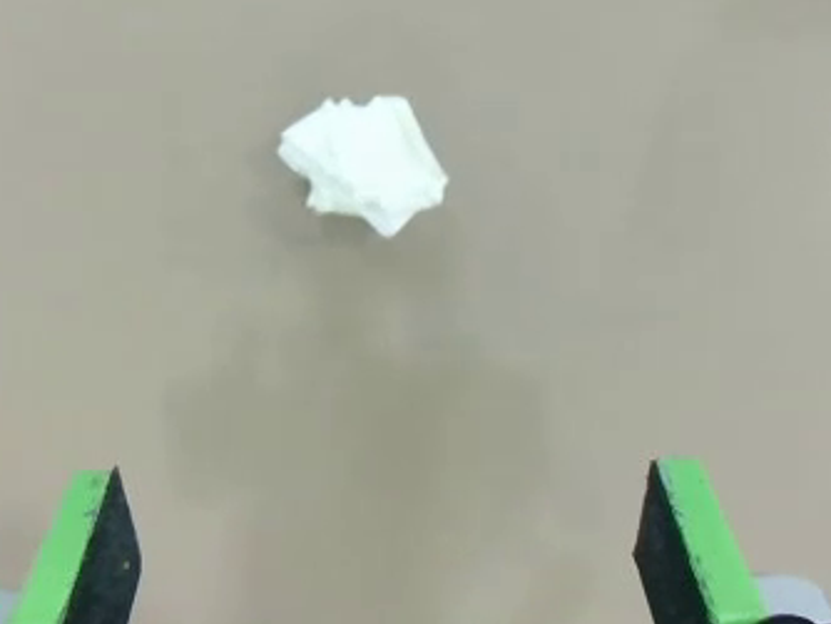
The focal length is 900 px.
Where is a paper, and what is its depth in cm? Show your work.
Pixel: (364, 155)
Edges: (328, 99), (400, 230)
Span in the image = sqrt((400 - 328)^2 + (230 - 99)^2) = 149 px
Real span: about 6.6 cm
Depth = focal length * real span / span in the image = 900 * 6.6 / 149 = 39.9 cm
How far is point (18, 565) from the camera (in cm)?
38.4
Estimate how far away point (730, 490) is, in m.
0.41
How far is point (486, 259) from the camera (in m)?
0.42
